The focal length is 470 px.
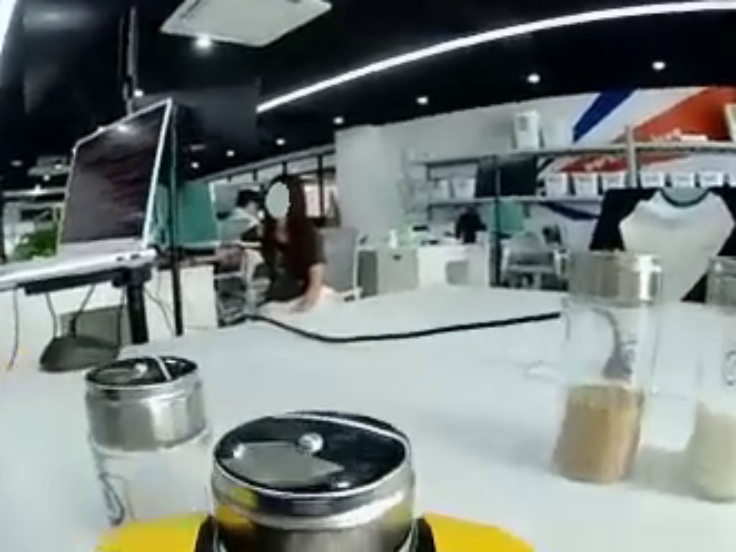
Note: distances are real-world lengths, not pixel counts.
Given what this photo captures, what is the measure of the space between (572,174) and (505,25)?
1934mm

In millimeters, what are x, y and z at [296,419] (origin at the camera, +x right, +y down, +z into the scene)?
(-17, 36, 113)

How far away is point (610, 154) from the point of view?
4.36 meters

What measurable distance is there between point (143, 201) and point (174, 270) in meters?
1.20

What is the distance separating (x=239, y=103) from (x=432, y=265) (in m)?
2.09

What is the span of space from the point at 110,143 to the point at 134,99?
100 mm

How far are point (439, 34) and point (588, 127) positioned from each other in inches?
77.78

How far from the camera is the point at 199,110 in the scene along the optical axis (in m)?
1.80

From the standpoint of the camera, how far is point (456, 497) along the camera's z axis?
217mm

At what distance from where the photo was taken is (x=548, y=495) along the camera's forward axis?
21.2cm

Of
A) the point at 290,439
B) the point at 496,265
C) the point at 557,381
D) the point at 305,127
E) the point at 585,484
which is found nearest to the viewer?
the point at 290,439

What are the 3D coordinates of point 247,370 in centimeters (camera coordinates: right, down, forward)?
(-11.9, 9.4, 45.3)

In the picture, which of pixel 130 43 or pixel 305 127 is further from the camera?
pixel 305 127

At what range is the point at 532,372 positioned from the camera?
424 millimetres

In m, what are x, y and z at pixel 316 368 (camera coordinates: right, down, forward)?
(-0.051, 0.093, 0.464)

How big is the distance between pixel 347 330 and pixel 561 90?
5191 mm

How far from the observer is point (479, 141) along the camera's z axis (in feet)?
17.44

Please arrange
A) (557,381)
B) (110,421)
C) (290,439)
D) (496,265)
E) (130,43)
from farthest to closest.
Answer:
(496,265) → (130,43) → (557,381) → (110,421) → (290,439)

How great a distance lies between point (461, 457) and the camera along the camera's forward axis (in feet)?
0.86

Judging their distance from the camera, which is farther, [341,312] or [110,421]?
[341,312]

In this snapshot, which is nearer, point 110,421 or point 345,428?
point 345,428

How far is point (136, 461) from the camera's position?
0.13 metres

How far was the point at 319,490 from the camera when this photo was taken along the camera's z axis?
0.08 meters
